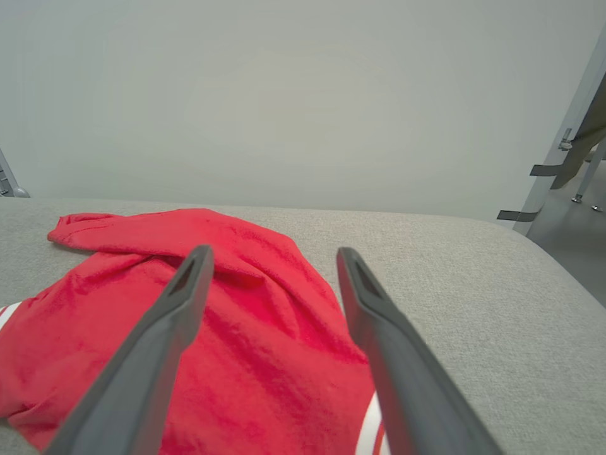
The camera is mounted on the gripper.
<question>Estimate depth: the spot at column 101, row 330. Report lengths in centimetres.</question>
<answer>~23.2 centimetres</answer>
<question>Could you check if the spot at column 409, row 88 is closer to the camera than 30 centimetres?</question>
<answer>no</answer>
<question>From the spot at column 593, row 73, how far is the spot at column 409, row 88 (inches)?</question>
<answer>~10.2 inches</answer>
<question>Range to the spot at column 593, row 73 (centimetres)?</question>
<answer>~48.7 centimetres</answer>
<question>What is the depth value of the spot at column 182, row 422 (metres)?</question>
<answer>~0.175 metres</answer>
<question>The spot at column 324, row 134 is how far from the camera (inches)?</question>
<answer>~22.7 inches</answer>
